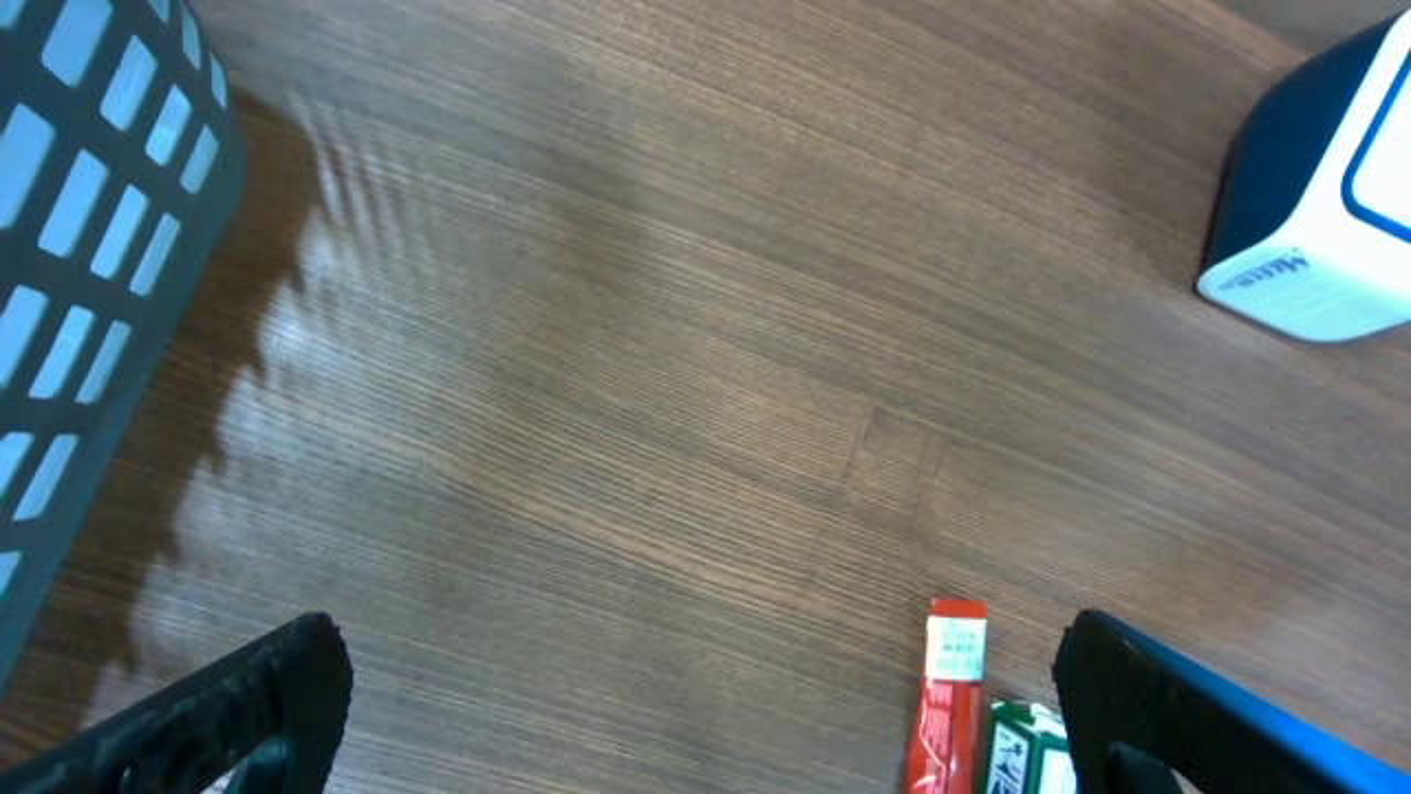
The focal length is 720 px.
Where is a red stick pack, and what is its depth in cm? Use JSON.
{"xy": [949, 713], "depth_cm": 29.9}
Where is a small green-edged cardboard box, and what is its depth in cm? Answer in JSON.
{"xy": [1030, 764], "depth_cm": 27.4}
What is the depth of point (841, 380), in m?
0.317
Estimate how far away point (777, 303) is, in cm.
31.6
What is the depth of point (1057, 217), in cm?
34.8
